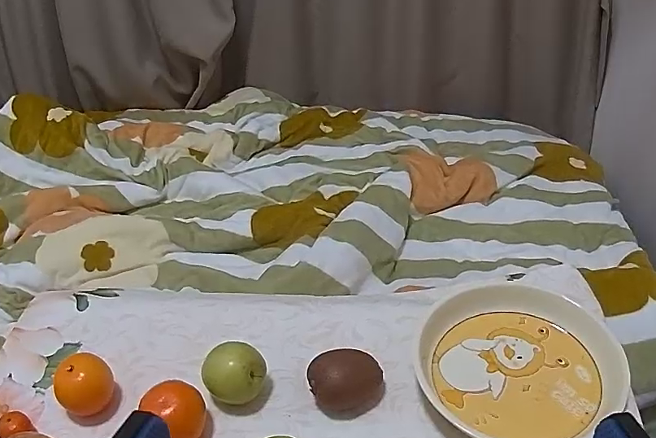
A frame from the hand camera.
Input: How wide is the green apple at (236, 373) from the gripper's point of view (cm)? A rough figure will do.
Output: Approximately 5 centimeters.
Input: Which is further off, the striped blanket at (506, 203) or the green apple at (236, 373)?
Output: The striped blanket.
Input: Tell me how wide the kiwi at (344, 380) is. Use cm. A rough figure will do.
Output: Approximately 6 centimeters.
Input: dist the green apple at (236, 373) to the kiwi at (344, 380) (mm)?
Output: Approximately 89 millimeters.
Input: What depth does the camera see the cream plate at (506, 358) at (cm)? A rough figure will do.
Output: Approximately 46 centimeters.
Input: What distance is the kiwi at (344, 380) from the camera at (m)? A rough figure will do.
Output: Approximately 0.40 meters.
